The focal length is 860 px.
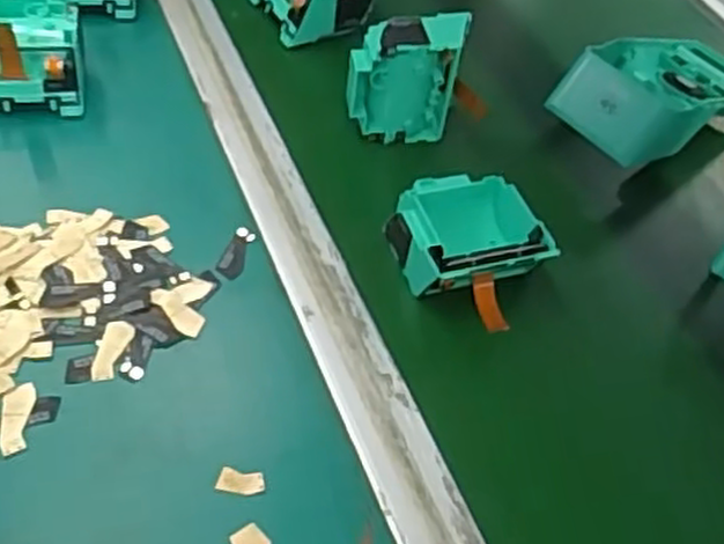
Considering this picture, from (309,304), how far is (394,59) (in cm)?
16.6

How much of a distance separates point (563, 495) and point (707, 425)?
0.09 metres

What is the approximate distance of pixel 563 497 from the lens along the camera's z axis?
0.43 metres

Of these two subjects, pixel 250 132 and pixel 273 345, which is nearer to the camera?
pixel 273 345

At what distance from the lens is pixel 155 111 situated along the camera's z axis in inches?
21.96

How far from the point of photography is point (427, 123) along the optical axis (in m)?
0.56

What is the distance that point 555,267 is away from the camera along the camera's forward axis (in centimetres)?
50.7

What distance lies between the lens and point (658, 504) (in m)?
0.42

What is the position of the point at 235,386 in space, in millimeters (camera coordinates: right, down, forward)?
(-62, 56, 421)

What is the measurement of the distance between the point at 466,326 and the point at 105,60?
314 millimetres

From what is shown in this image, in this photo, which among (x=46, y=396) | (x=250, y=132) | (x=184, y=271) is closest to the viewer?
(x=46, y=396)

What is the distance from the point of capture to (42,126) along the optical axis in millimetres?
535

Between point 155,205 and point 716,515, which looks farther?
point 155,205

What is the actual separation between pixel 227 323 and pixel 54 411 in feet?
0.31

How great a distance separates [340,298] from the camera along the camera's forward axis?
18.23 inches

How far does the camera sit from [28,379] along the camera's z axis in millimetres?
411

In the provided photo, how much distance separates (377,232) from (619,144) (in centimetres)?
16.9

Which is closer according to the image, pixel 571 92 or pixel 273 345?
pixel 273 345

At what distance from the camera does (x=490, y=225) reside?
479 mm

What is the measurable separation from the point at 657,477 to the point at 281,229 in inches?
9.51

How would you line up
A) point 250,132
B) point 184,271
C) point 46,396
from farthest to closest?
point 250,132 > point 184,271 > point 46,396

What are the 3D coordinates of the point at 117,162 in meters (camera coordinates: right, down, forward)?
(-0.151, -0.068, 0.532)

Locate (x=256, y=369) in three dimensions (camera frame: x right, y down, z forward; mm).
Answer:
(-53, 49, 428)
